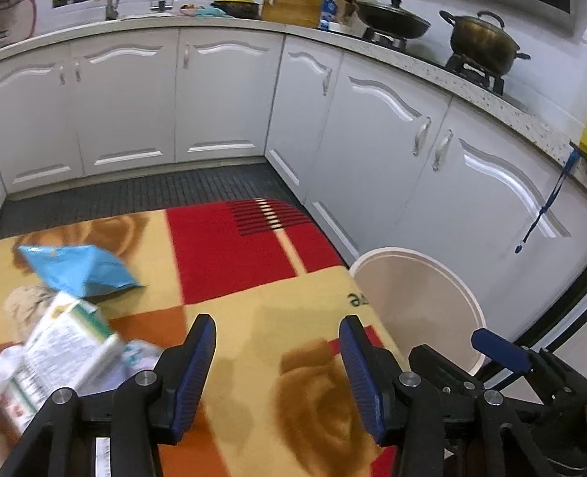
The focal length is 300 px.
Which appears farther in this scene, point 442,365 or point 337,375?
point 337,375

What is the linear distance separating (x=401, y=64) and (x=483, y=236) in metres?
0.461

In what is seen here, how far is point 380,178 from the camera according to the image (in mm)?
824

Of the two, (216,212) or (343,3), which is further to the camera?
(343,3)

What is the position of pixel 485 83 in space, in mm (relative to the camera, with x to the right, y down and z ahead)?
(614, -496, 702)

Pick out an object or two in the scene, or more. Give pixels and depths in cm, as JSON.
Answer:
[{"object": "bin", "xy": [421, 294], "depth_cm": 54.2}, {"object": "blue wrapper", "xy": [81, 270], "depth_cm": 20.3}, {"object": "dark ribbed mat", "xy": [146, 197], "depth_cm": 118.5}]

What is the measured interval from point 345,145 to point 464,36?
0.554m

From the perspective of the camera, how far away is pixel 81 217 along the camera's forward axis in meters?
1.008

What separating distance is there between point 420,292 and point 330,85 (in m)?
0.758

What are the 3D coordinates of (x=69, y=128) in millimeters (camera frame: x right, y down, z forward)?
(-951, -492, 945)

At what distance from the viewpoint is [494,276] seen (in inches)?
21.12

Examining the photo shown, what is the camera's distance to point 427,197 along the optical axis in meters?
0.682

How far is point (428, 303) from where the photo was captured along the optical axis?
53.8cm

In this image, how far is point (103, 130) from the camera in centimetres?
104.6

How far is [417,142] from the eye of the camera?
0.672 m

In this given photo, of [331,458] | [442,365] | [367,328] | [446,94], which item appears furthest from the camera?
[446,94]

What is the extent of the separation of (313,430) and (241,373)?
78 millimetres

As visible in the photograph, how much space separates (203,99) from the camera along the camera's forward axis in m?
1.182
